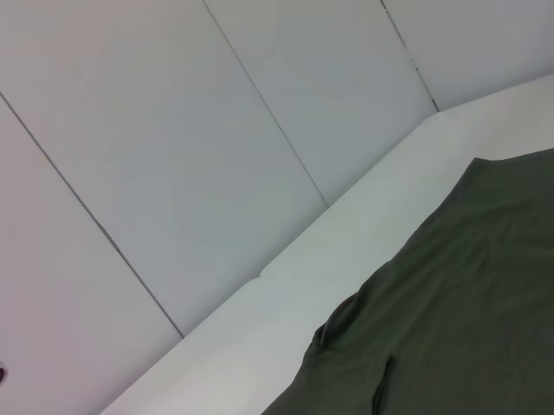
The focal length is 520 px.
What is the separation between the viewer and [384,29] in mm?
1141

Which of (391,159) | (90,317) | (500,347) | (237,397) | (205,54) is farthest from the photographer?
(391,159)

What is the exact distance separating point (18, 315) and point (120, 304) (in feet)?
0.471

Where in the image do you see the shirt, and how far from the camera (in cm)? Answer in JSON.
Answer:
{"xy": [450, 321], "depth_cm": 48.0}

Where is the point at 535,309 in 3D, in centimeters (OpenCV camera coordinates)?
(20.6, 8.1, 43.0)

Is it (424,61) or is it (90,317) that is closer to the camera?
(90,317)

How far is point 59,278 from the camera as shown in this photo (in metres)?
0.788

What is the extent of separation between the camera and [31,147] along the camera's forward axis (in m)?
0.775

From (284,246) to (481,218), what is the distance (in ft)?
1.462

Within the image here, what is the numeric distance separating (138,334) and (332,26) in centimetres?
70.1

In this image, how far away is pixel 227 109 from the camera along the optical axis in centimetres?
94.7

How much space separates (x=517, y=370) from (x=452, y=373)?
0.170 ft

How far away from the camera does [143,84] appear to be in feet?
2.841

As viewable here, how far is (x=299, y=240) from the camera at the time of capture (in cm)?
96.0

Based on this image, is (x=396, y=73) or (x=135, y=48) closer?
(x=135, y=48)

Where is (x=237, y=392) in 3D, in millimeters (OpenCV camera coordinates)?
(-50, 208, 601)

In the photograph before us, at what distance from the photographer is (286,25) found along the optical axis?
1016mm

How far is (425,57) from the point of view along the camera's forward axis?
3.756 ft
